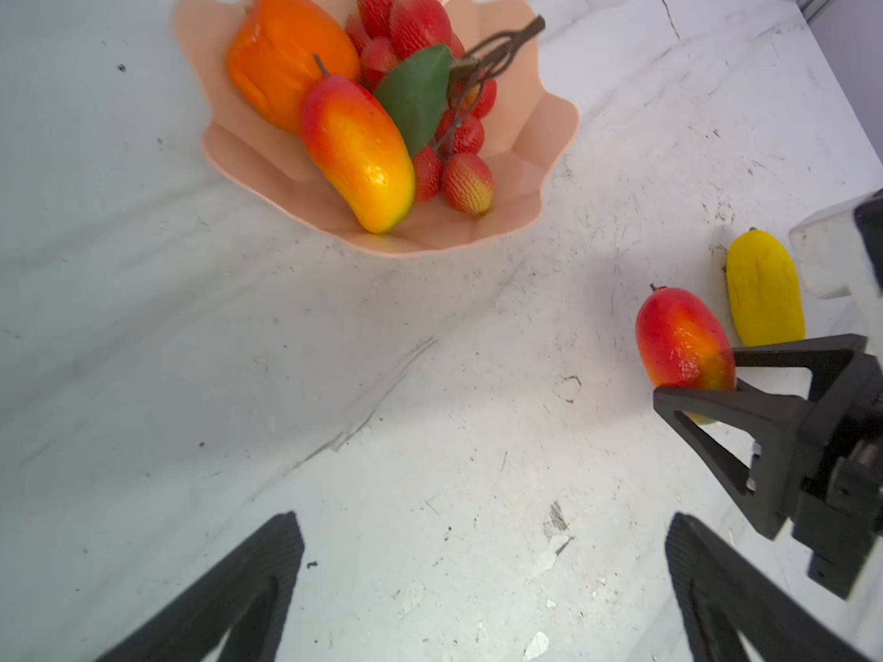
Query: Move the jaws to point at the fruit bowl at <545, 143>: how far each way? Roughly is fine. Don't use digits.
Result: right forty-seven millimetres and up seventy-seven millimetres
Query: How far does the hand have to reach forward to get level with the fruit bowl at <545, 143>? Roughly is fine. Don't use digits.
Result: two hundred fifty-one millimetres
